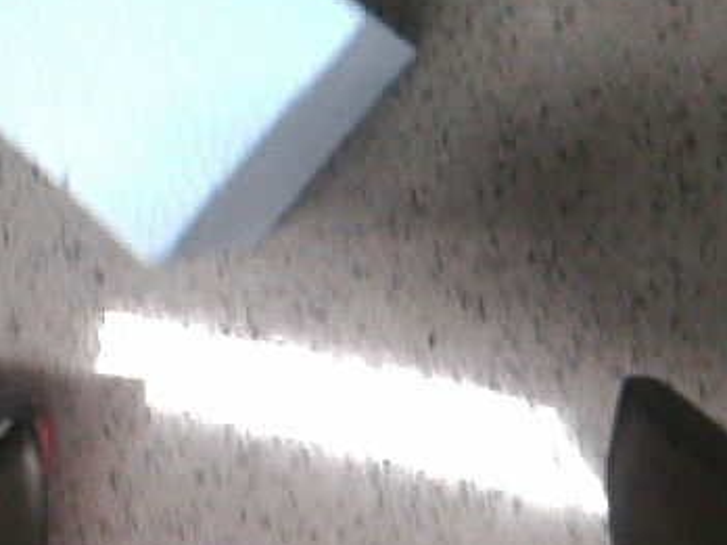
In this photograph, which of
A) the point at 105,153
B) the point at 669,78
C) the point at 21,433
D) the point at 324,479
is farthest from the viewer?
the point at 324,479

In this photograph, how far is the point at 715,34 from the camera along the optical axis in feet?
0.720

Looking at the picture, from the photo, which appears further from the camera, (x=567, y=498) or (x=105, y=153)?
(x=567, y=498)

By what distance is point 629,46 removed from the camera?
0.731 feet

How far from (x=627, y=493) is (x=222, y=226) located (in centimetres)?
10.7

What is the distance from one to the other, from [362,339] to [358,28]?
9.0 cm

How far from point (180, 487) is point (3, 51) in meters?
0.117

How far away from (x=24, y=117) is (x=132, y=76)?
0.022 meters

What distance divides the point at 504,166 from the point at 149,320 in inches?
3.65

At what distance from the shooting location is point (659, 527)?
106mm

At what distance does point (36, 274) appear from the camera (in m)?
0.254

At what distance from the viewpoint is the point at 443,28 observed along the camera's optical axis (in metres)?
0.229

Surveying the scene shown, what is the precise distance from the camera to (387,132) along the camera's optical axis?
0.234 metres

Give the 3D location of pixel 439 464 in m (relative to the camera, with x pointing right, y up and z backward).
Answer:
(0.017, -0.043, -0.240)

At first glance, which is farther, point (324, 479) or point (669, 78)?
point (324, 479)

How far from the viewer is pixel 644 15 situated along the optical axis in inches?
8.72

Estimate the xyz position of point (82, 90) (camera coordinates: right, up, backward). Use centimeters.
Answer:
(-5.0, 3.2, -18.0)

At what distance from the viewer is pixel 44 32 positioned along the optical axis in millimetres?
180

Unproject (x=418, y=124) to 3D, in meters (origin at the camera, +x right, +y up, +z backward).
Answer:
(0.013, 0.034, -0.233)

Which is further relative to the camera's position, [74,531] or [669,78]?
[74,531]

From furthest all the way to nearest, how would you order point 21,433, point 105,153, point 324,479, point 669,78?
point 324,479 → point 669,78 → point 105,153 → point 21,433

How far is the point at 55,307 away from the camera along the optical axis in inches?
9.99

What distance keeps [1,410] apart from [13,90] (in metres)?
0.093
